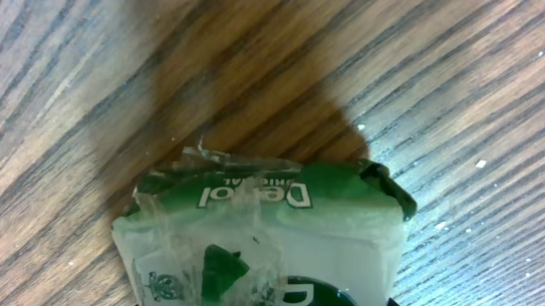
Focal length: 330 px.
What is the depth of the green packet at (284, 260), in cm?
6.0
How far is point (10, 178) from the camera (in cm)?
7.8
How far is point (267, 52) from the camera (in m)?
0.07
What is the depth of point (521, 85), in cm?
7.3
